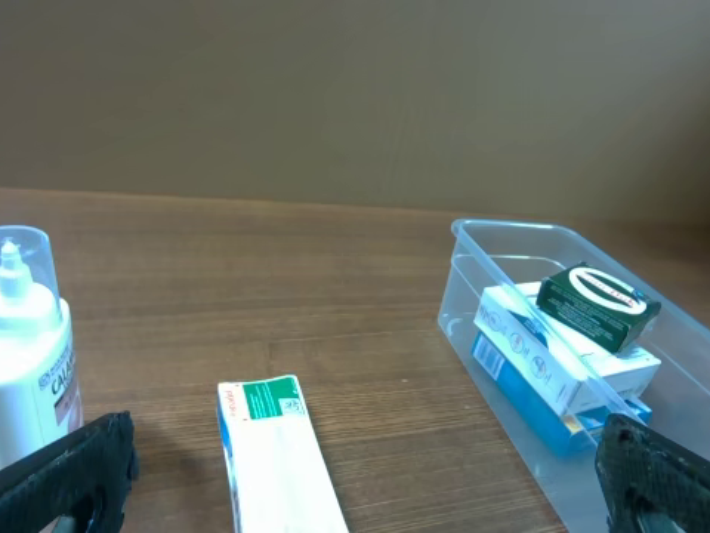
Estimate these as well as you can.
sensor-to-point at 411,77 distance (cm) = 57.6
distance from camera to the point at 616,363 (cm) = 31.3
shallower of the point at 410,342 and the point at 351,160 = point at 410,342
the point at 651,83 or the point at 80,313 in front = point at 80,313
